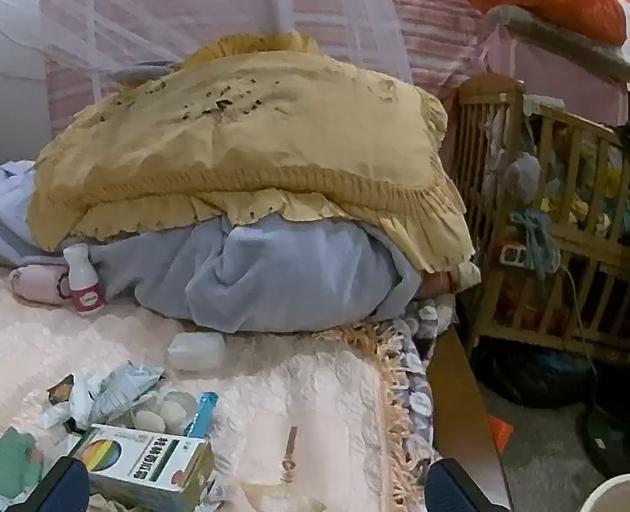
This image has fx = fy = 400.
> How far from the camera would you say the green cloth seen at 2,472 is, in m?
0.209
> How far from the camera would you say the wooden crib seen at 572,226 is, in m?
0.875
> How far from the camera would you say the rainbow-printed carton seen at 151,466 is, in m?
0.219
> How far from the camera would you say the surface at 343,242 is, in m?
0.449
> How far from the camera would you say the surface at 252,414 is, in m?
0.358
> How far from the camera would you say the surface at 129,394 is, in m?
0.296
